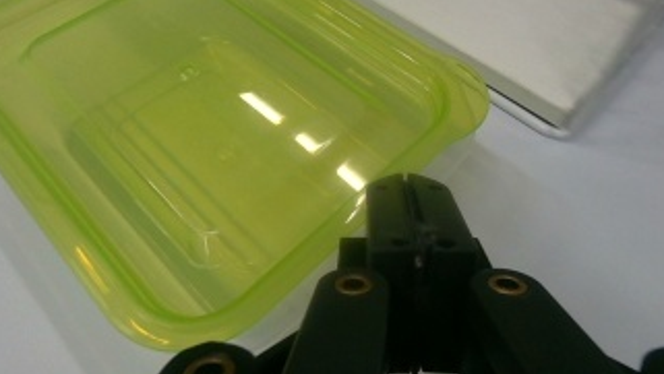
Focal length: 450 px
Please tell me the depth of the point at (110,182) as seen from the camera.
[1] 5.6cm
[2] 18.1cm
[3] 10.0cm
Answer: [2]
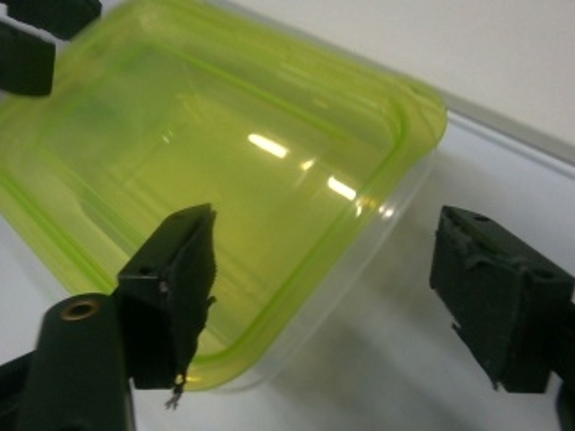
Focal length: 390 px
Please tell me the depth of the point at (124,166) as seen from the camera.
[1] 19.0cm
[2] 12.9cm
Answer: [1]
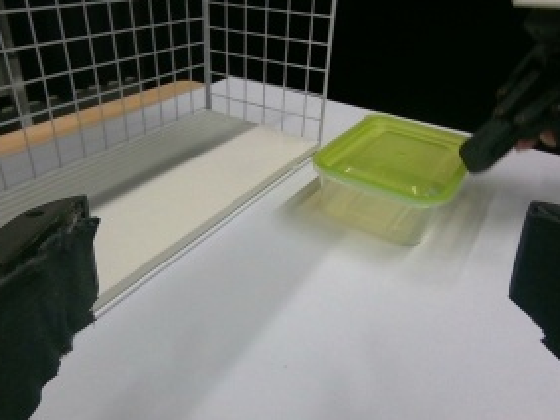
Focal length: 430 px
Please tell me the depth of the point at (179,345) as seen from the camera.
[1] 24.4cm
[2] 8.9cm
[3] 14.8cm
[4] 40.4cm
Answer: [1]
